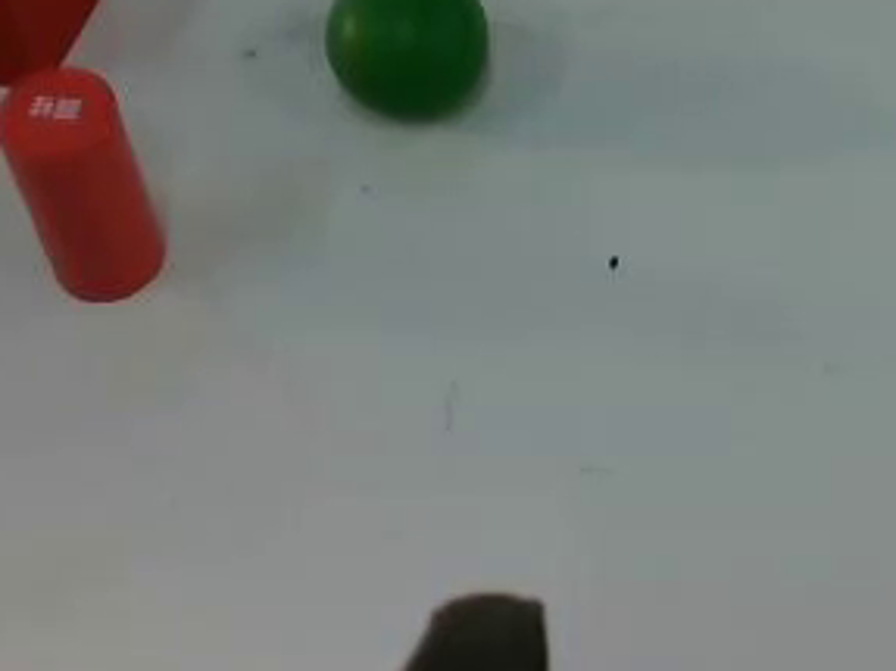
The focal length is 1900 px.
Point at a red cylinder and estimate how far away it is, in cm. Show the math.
Pixel: (57, 126)
Endpoints: (29, 206), (136, 161)
Size in pixels = √((136 − 29)² + (206 − 161)²) = 116 px
True size ≈ 2.7 cm
Depth = focal length × true size ÷ size in pixels = 1900 × 2.7 ÷ 116 = 44.2 cm
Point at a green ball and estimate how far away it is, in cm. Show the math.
Pixel: (404, 23)
Endpoints: (326, 40), (488, 40)
Size in pixels = 488 − 326 = 162 px
True size ≈ 4.3 cm
Depth = focal length × true size ÷ size in pixels = 1900 × 4.3 ÷ 162 = 50.4 cm
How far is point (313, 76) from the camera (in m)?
0.54
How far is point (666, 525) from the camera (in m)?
0.45
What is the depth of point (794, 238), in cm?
50.0
